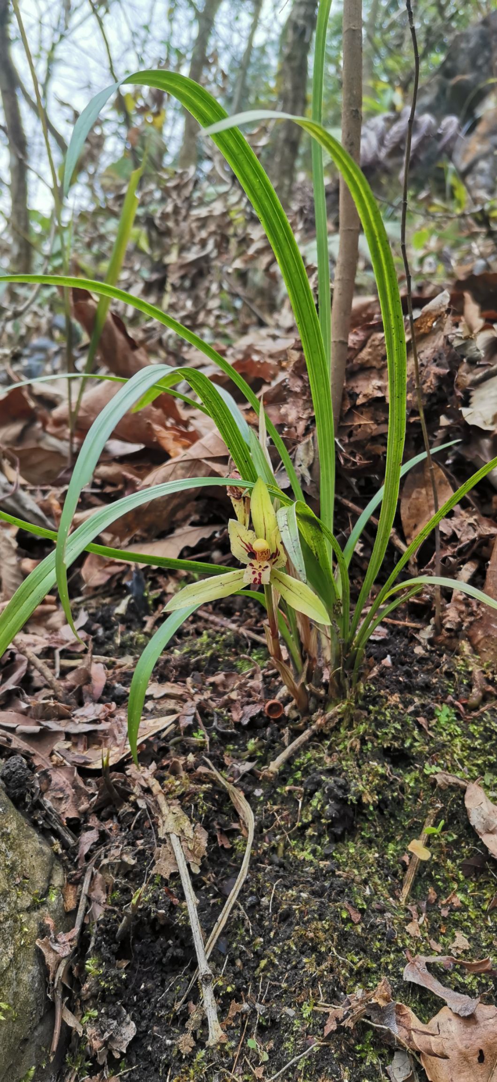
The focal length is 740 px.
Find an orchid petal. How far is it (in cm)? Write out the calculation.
Position in the image: (206, 590)
Edges: (165, 606), (242, 577)
Span in the image = √((242 − 165)² + (606 − 577)²) = 82 px
Actual span ≈ 3.7 cm
Depth = focal length × actual span ÷ span in the image = 740 × 3.7 ÷ 82 = 33.4 cm
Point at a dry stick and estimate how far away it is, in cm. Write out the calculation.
Position in the image: (192, 915)
Edges: (147, 771), (220, 1040)
Span in the image = √((220 − 147)² + (1040 − 771)²) = 279 px
Actual span ≈ 13.1 cm
Depth = focal length × actual span ÷ span in the image = 740 × 13.1 ÷ 279 = 34.7 cm
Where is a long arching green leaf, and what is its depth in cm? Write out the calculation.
Position in the image: (388, 321)
Edges: (319, 127), (358, 620)
Span in the image = √((358 − 319)² + (620 − 127)²) = 495 px
Actual span ≈ 23.2 cm
Depth = focal length × actual span ÷ span in the image = 740 × 23.2 ÷ 495 = 34.7 cm
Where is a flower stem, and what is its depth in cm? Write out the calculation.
Position in the image: (272, 625)
Edges: (267, 586), (277, 660)
Span in the image = √((277 − 267)² + (660 − 586)²) = 75 px
Actual span ≈ 3.9 cm
Depth = focal length × actual span ÷ span in the image = 740 × 3.9 ÷ 75 = 38.5 cm
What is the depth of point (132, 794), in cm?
42.1
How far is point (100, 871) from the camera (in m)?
0.387
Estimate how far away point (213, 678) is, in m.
0.504
